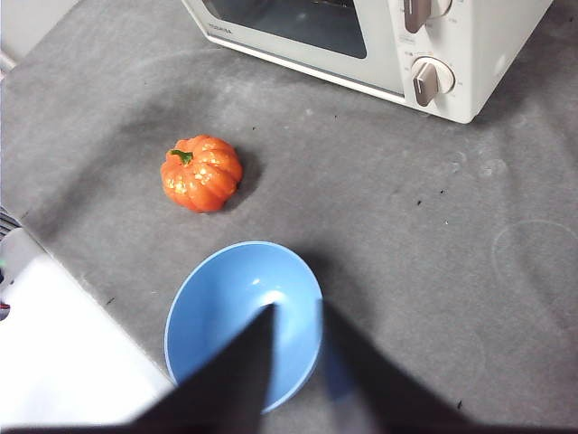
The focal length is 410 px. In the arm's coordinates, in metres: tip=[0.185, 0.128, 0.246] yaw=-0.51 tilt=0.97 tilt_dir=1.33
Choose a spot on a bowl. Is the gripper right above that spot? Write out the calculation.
Bowl: at (239, 308)
Going straight down, the gripper lands at: (405, 405)
Error right in the image ≈ -0.137 m
Error up in the image ≈ 0.085 m
Image right, in the arm's axes = (cos(yaw), sin(yaw)) = (cos(-0.51), sin(-0.51)) = (0.873, -0.488)
Image up, in the arm's axes = (-sin(yaw), cos(yaw)) = (0.488, 0.873)
Move = error right × image right + error up × image up = -0.137 × (0.873, -0.488) + 0.085 × (0.488, 0.873) = (-0.078, 0.141) m
Goal = tip + move = (0.185, 0.128) + (-0.078, 0.141) = (0.107, 0.269) m
Length of the move = √((-0.078)² + 0.141²) = 0.161 m
Lined up (within 0.02 m)? 0.161 ≥ 0.02, so no
